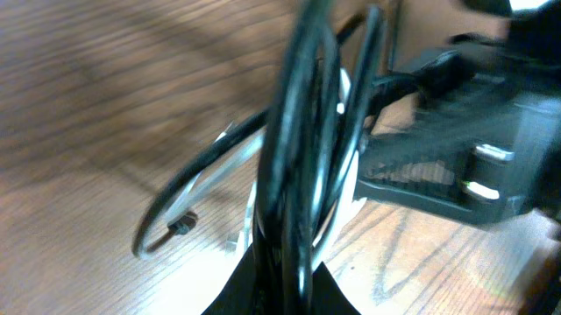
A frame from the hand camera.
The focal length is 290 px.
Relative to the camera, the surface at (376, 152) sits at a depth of 12.0 cm.
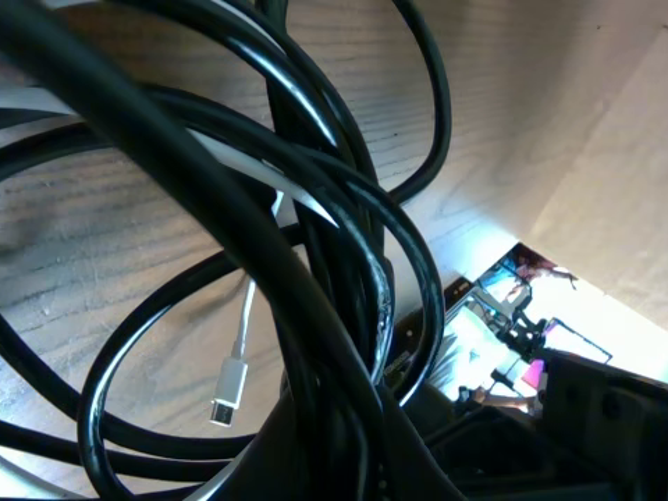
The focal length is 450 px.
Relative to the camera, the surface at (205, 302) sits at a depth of 17.2 cm.
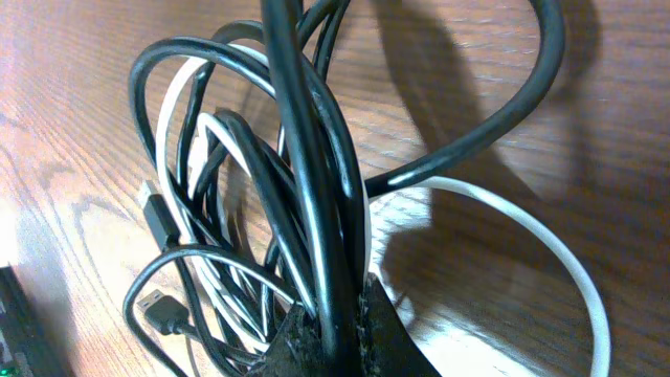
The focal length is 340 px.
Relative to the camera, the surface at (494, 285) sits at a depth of 8.9 cm.
